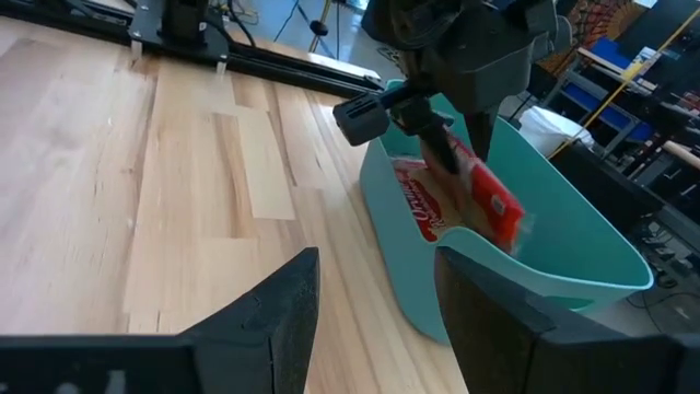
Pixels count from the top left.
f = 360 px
Of point [354, 327] and point [663, 165], which lies nearer to the camera?
=> point [354, 327]
Of point [576, 77] and point [200, 82], which lies nearer to the camera?
=> point [200, 82]
Of point [539, 178] and point [520, 227], which lies nearer to the camera?
=> point [520, 227]
From the camera's point of view, is point [625, 317] more than 110 centimeters away?
=> yes
